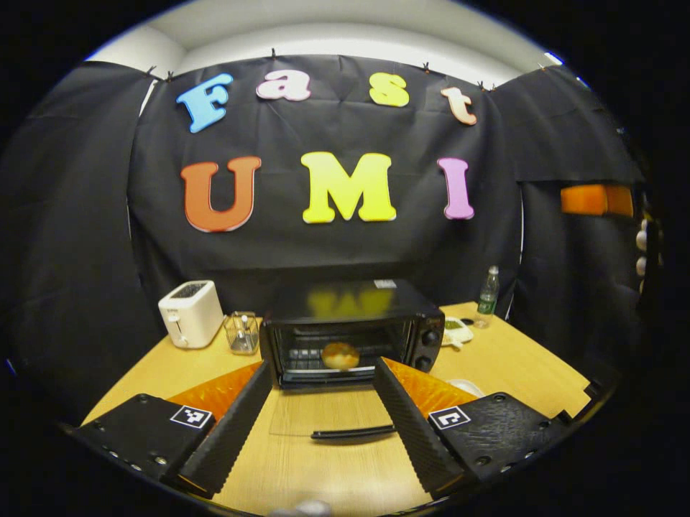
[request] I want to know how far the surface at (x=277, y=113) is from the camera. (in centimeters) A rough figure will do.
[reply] 65
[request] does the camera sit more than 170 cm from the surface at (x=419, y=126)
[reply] No.
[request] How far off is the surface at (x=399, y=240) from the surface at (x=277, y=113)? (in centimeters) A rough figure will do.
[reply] 70
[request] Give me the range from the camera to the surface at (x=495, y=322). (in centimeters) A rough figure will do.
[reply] 60
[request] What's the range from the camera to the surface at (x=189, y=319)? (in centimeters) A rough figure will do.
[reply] 44
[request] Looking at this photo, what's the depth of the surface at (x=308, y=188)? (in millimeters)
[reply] 720
